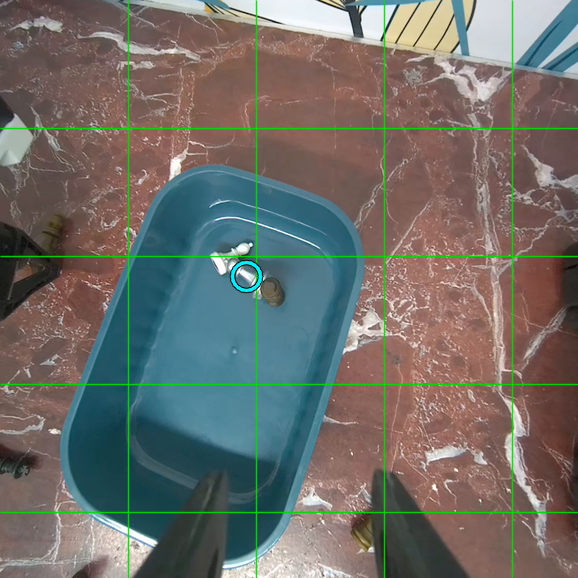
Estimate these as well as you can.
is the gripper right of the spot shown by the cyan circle Yes.
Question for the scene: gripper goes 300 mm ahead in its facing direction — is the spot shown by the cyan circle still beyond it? No.
